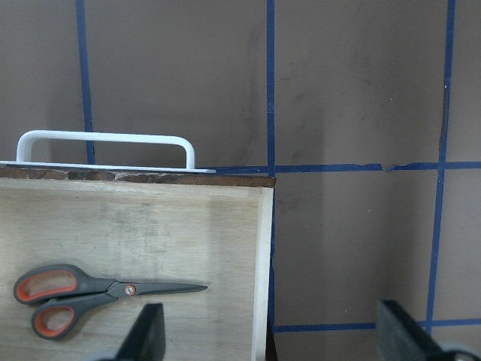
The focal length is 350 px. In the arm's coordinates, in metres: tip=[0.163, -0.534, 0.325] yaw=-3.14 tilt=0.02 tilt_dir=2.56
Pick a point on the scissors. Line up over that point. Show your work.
Scissors: at (54, 282)
Spot straight below the gripper: (251, 215)
Gap right in the picture: about -0.208 m
Gap up in the picture: about -0.066 m
Picture right, in the arm's axes = (cos(yaw), sin(yaw)) = (cos(-3.14), sin(-3.14)) = (-1.000, -0.002)
Picture up, in the arm's axes = (-sin(yaw), cos(yaw)) = (0.002, -1.000)
Move = gap right * picture right + gap up * picture up = -0.208 * (-1.000, -0.002) + (-0.066) * (0.002, -1.000) = (0.208, 0.066) m
Target = tip + move = (0.163, -0.534) + (0.208, 0.066) = (0.371, -0.468) m
Distance to move = sqrt(0.208^2 + 0.066^2) = 0.218 m
Lined up before moving (within 0.02 m)? 0.218 >= 0.02, so no
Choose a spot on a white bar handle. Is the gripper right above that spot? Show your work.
White bar handle: at (31, 137)
Spot straight below the gripper: (251, 215)
Gap right in the picture: about -0.208 m
Gap up in the picture: about 0.084 m
Picture right, in the arm's axes = (cos(yaw), sin(yaw)) = (cos(-3.14), sin(-3.14)) = (-1.000, -0.002)
Picture up, in the arm's axes = (-sin(yaw), cos(yaw)) = (0.002, -1.000)
Move = gap right * picture right + gap up * picture up = -0.208 * (-1.000, -0.002) + 0.084 * (0.002, -1.000) = (0.208, -0.084) m
Target = tip + move = (0.163, -0.534) + (0.208, -0.084) = (0.371, -0.618) m
Distance to move = sqrt(0.208^2 + (-0.084)^2) = 0.224 m
Lined up (within 0.02 m)? 0.224 >= 0.02, so no
